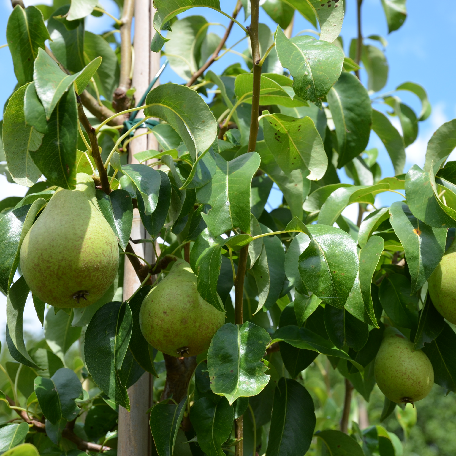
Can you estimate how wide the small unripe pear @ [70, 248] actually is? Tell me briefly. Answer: Roughly 6.2cm.
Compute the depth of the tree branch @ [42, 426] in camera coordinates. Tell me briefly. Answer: It's 64.6cm away.
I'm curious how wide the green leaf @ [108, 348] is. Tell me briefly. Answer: Roughly 3.1cm.
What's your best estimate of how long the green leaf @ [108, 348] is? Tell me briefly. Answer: Roughly 6.7cm at its longest.
